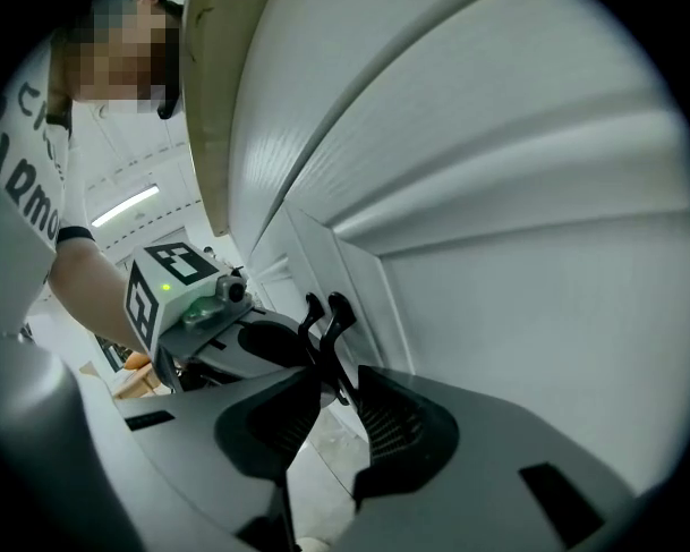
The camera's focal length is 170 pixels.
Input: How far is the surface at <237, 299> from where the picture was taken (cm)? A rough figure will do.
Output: Its depth is about 14 centimeters.
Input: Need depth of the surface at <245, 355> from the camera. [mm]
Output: I'd say 103 millimeters.
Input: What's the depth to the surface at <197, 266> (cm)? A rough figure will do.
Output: 12 centimeters or so.
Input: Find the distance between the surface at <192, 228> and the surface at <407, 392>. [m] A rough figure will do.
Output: Estimated: 4.57 meters.
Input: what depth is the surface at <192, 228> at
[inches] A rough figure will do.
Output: Maybe 116 inches.
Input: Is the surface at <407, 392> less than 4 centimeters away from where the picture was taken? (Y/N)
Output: N
